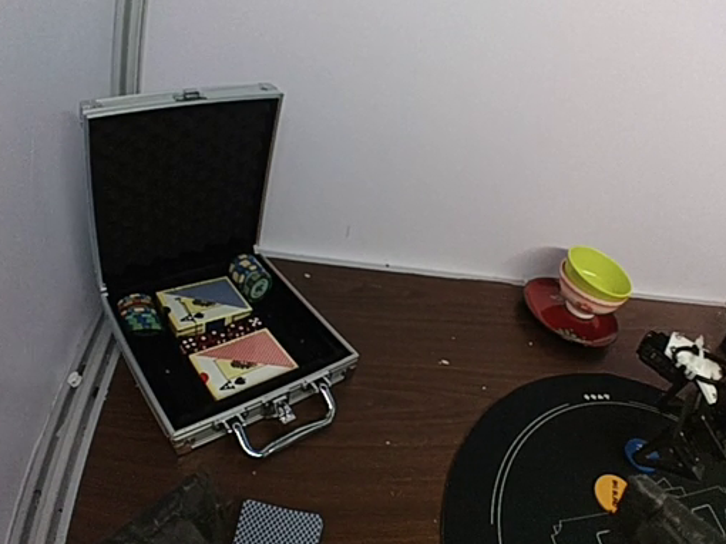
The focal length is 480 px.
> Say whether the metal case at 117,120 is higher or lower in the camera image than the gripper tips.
Higher
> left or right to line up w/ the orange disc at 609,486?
Right
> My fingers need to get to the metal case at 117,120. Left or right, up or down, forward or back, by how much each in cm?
26.1 cm to the left, 5.5 cm up, 30.5 cm forward
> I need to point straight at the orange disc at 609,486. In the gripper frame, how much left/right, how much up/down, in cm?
20.4 cm to the right, 30.7 cm down
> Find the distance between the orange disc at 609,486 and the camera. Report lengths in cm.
43.7 cm
